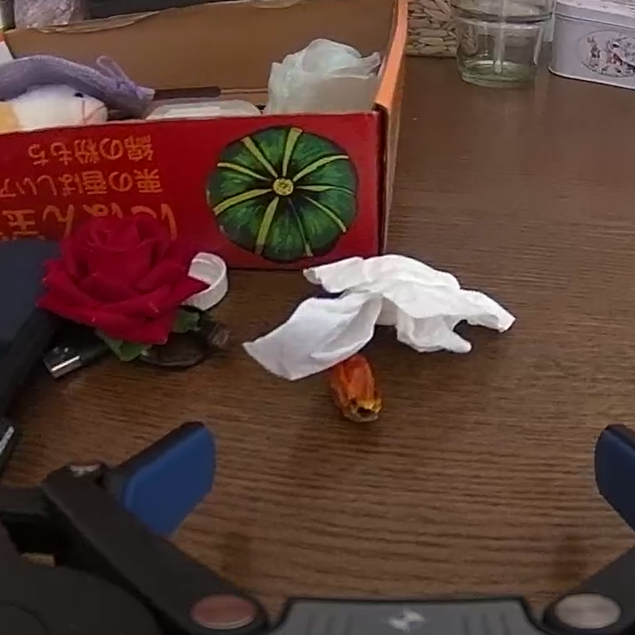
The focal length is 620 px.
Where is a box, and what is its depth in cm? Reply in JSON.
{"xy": [91, 199], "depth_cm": 23.1}
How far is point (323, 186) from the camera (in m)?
0.228
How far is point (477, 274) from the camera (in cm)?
25.6
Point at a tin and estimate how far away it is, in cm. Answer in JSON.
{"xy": [616, 49], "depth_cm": 45.2}
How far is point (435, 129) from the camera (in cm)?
37.9
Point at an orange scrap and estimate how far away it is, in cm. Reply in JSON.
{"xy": [355, 388], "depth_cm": 18.6}
